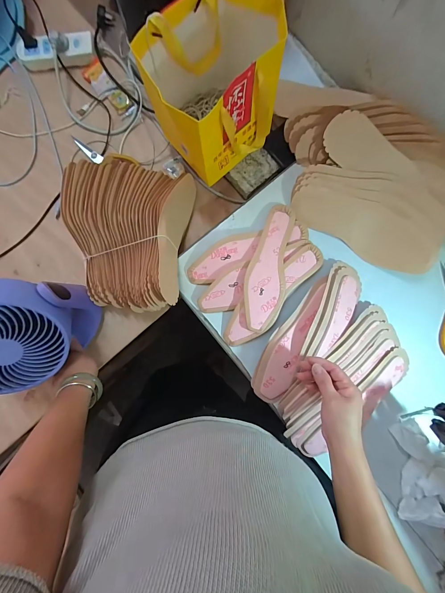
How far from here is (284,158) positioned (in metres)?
0.561

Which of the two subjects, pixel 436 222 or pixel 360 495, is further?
pixel 436 222

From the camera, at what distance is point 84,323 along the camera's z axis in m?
0.554

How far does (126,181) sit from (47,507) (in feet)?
1.631

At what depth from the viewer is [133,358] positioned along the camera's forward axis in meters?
1.226

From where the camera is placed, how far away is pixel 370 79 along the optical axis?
1.658ft

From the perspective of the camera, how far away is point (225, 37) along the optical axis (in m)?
0.458

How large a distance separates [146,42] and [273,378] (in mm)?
569

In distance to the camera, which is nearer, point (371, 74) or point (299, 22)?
point (371, 74)

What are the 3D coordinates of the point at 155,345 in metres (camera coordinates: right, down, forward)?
(-0.310, 0.226, 1.254)

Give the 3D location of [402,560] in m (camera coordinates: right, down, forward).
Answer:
(0.220, 0.322, 0.330)

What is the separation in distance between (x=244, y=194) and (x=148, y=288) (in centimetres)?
29.1

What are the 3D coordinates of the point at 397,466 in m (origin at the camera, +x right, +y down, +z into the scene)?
(0.340, 0.329, 0.526)

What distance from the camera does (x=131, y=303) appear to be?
20.22 inches

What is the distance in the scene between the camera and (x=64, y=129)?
1.997 feet

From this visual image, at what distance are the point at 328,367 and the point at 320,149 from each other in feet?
1.295

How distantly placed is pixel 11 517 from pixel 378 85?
0.791 meters

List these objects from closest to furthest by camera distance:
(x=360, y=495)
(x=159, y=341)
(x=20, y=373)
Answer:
(x=360, y=495), (x=20, y=373), (x=159, y=341)

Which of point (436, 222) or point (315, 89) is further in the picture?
point (315, 89)

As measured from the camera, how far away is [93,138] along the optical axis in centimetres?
60.3

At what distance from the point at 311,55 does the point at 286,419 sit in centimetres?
75.2

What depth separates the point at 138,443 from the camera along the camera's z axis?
0.398 meters

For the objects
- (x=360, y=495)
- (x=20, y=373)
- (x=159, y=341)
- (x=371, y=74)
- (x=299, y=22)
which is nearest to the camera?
(x=360, y=495)
